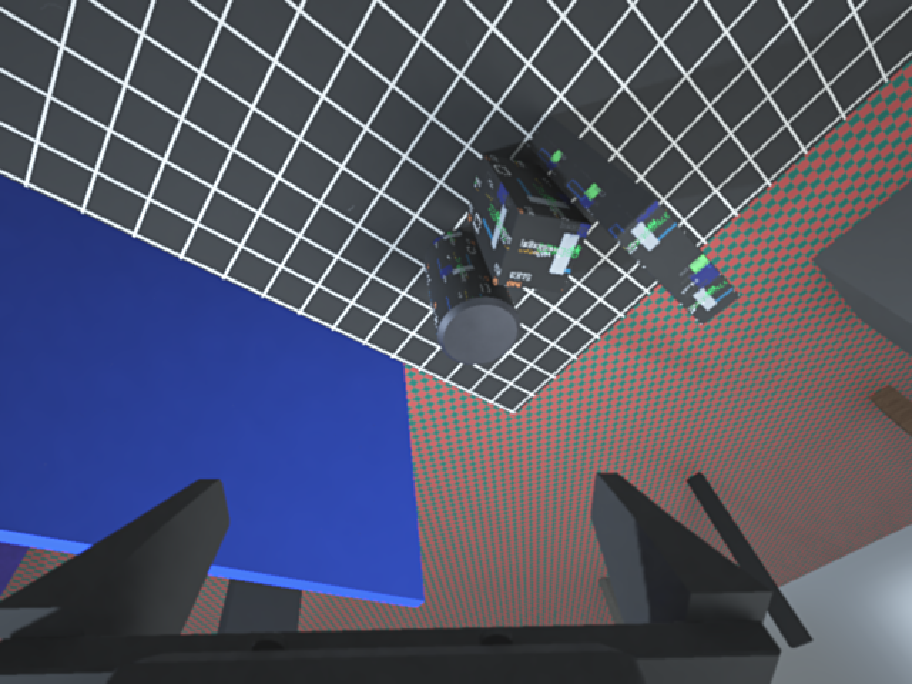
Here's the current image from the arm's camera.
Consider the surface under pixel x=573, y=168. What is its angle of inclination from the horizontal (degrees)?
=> ~90°
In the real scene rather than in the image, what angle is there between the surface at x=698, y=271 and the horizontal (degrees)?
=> ~0°
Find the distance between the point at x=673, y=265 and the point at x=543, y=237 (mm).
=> ~83 mm
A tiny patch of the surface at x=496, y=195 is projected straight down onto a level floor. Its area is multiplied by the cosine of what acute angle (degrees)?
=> ~90°
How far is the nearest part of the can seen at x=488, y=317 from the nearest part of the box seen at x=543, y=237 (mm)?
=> ~13 mm
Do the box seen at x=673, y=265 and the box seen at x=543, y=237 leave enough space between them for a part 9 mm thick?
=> no
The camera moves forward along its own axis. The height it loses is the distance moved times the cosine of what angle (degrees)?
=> ~40°
